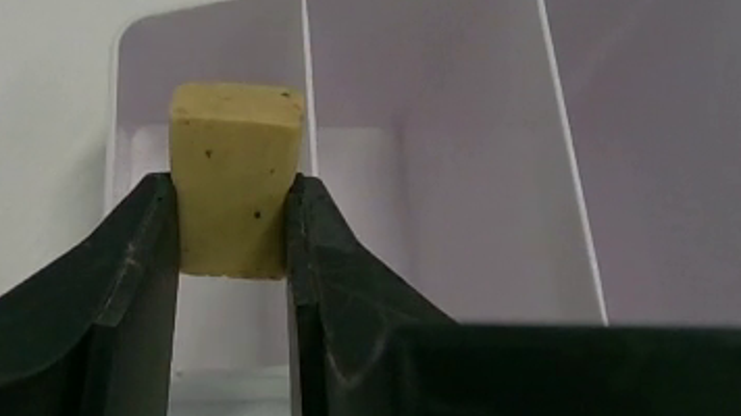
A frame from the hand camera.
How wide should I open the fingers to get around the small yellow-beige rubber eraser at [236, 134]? approx. 2.0 centimeters
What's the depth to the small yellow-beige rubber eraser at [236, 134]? approx. 13.7 centimeters
